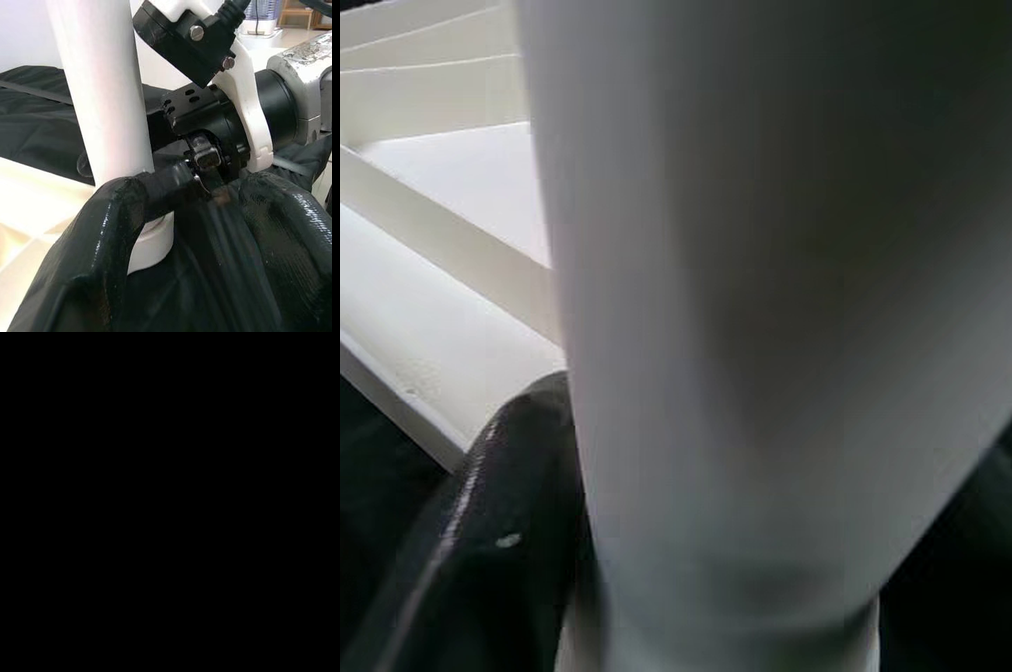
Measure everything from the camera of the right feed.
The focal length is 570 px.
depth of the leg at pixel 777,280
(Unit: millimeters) approx. 49 millimeters
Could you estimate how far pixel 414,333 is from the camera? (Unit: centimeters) approx. 15.4 centimeters
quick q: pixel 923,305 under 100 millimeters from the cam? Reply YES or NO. YES
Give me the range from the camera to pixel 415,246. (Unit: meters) approx. 0.184 meters
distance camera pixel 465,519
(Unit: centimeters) approx. 5.7 centimeters
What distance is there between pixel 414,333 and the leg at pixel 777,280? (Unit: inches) approx. 5.2 inches
